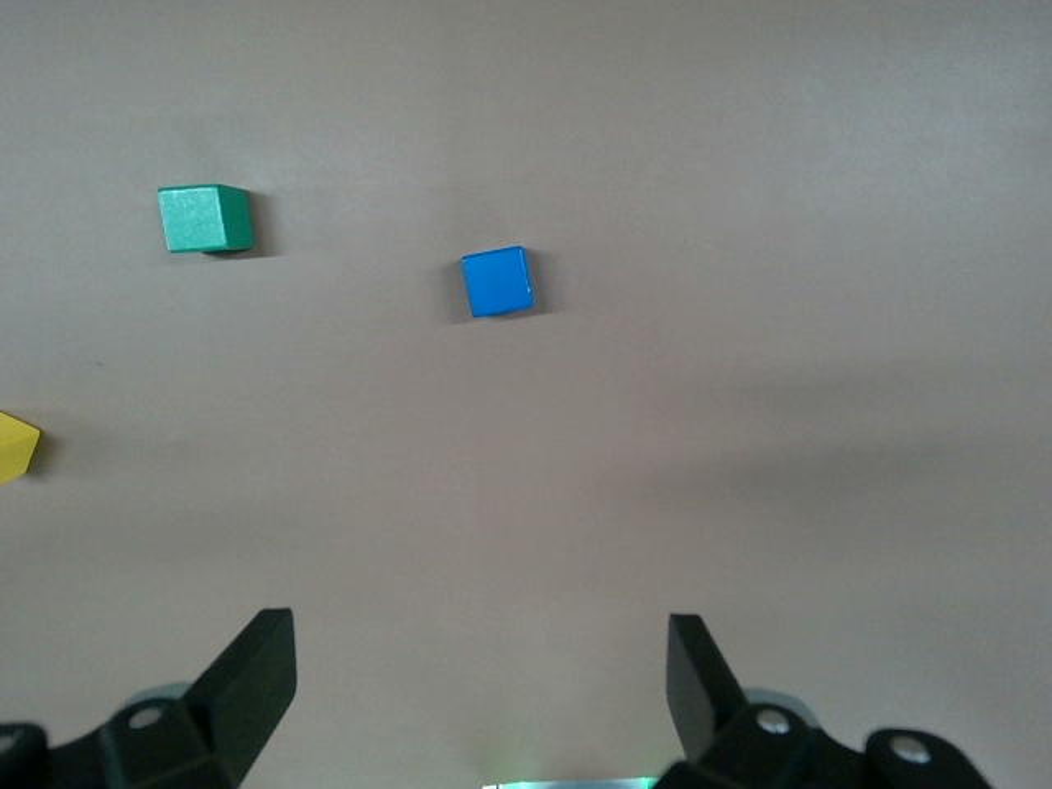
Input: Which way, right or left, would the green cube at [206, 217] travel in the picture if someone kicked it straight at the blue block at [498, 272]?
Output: Right.
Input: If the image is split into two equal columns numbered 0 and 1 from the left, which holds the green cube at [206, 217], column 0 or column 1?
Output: Column 0.
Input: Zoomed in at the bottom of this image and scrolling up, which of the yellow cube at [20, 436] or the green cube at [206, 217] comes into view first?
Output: The yellow cube.
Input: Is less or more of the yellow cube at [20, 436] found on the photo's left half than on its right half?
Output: More.
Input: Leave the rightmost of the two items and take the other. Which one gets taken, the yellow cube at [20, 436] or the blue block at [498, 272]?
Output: The yellow cube.
